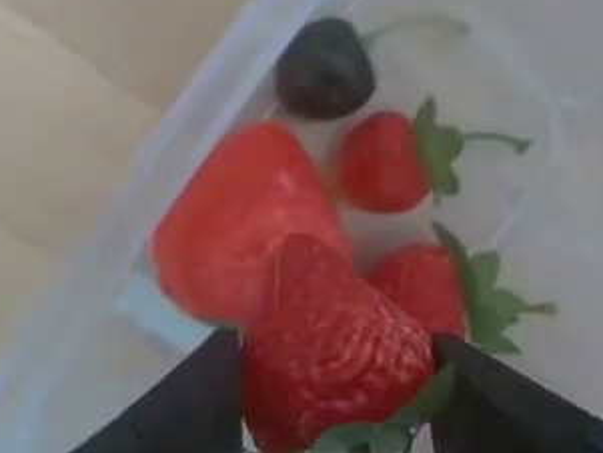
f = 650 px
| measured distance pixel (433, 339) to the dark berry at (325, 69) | 8.5 centimetres |
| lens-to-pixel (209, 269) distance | 14.0 centimetres |
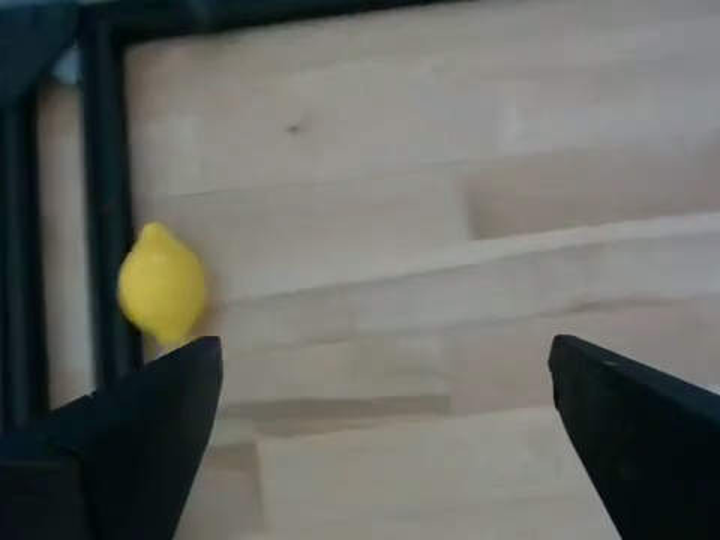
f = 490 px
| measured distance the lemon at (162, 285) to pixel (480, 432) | 18.1 centimetres |
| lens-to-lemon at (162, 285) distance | 22.9 centimetres |
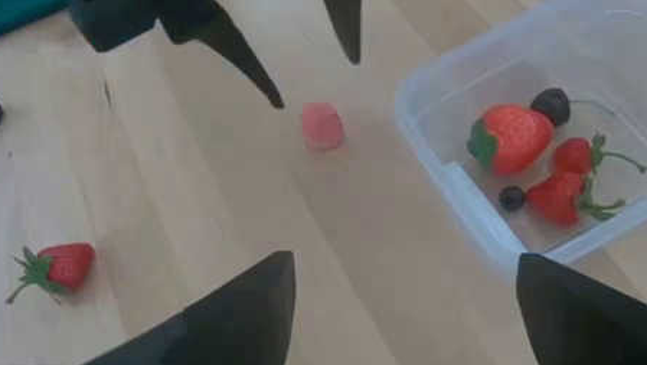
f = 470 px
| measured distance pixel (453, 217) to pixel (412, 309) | 6.6 centimetres |
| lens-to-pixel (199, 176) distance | 35.4 centimetres |
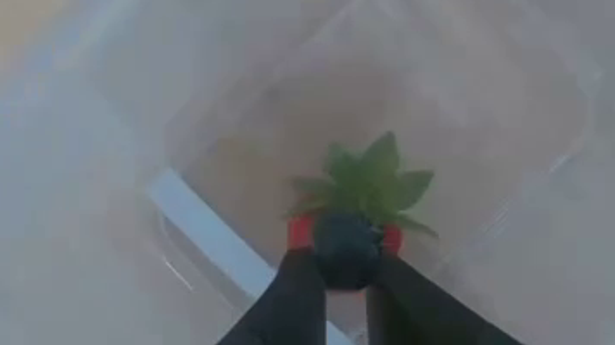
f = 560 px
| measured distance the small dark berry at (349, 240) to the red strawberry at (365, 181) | 6.9 centimetres |
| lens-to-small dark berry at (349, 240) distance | 10.1 centimetres |
